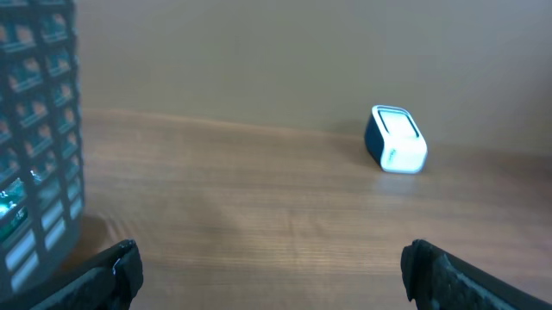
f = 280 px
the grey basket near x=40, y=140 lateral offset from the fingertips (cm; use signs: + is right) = -16.9
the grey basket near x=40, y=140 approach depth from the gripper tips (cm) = 11.2
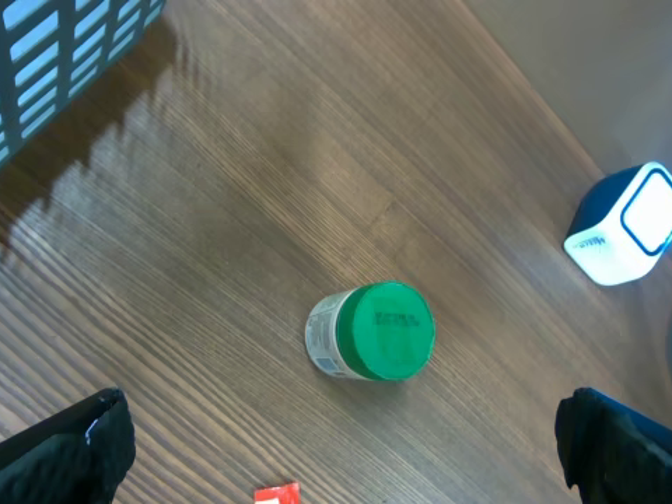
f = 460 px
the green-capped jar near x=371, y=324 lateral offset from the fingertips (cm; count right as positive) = +1.3
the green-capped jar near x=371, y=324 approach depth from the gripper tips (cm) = 17.5
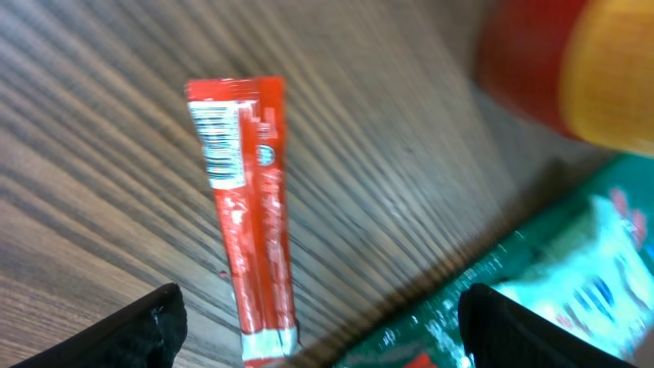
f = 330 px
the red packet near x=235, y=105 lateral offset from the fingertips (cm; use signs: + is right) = -3.2
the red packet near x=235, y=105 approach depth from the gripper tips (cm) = 4.8
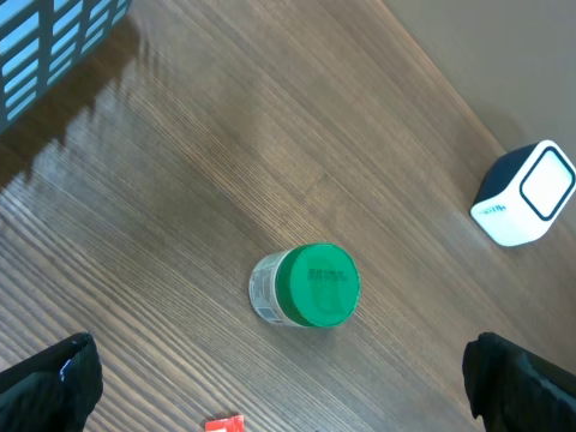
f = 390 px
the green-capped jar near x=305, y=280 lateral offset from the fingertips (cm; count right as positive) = +1.3
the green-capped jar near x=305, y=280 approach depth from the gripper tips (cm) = 17.4
